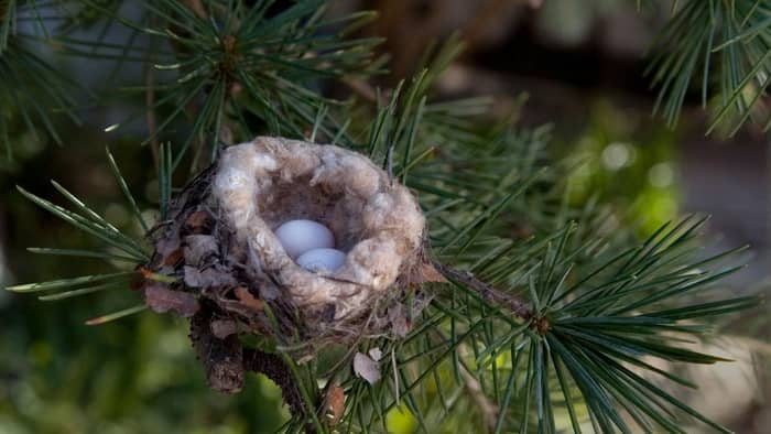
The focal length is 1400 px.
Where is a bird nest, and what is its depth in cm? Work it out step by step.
Pixel: (258, 267)
Edge pixels: (141, 289), (423, 225)
Size in pixels = √((423 - 141)² + (289 - 225)²) = 289 px
Real size ≈ 5.4 cm
Depth = focal length × real size / size in pixels = 1400 × 5.4 / 289 = 26.2 cm
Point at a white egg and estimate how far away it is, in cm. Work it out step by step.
Pixel: (304, 237)
Edge pixels: (275, 235), (334, 237)
Size in pixels = √((334 - 275)² + (237 - 235)²) = 59 px
Real size ≈ 1.2 cm
Depth = focal length × real size / size in pixels = 1400 × 1.2 / 59 = 28.5 cm
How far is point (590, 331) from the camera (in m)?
0.26
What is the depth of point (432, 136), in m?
0.37
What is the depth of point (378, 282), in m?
0.26
